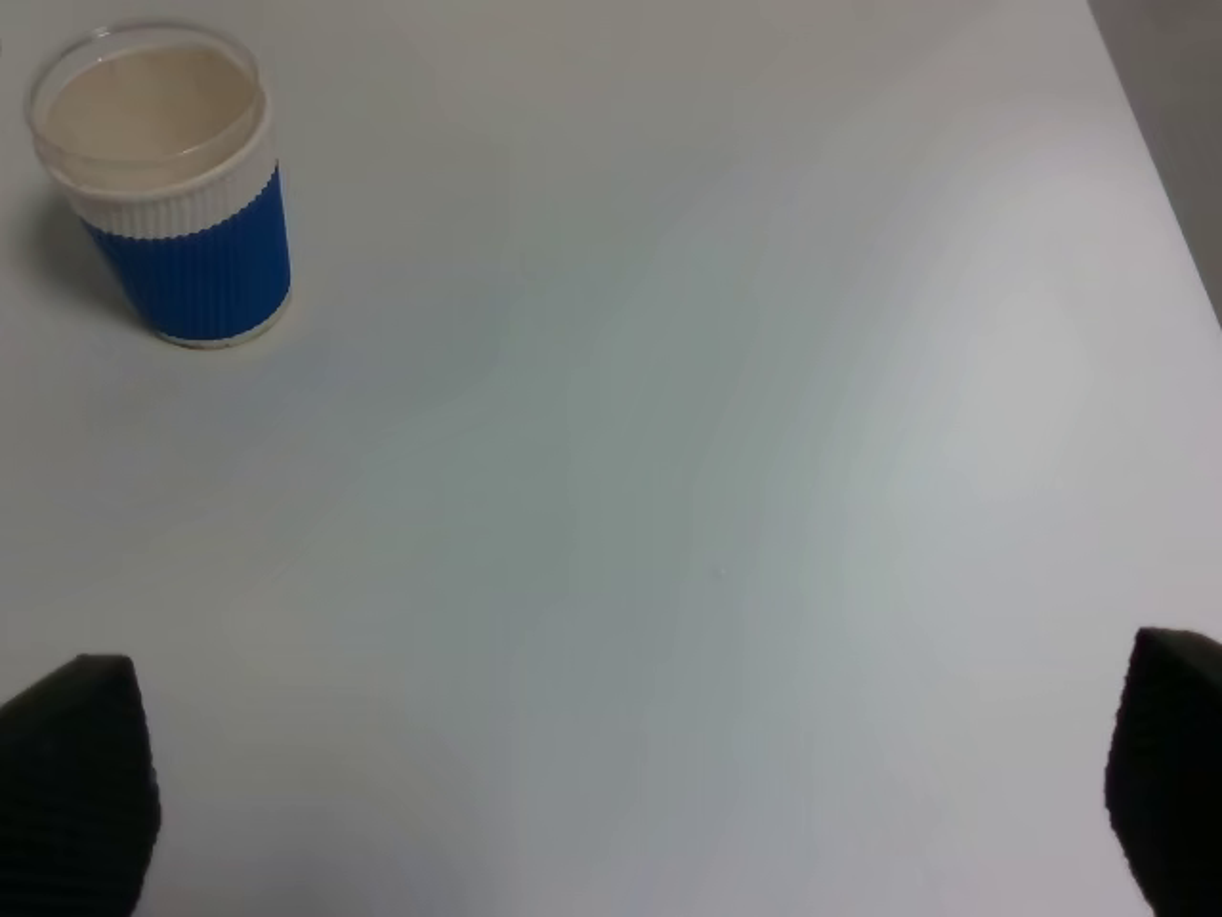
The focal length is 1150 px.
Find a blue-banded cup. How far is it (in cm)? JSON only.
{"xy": [178, 191], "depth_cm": 36.4}
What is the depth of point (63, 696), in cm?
10.4
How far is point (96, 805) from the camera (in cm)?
10.6
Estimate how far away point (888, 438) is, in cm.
42.3
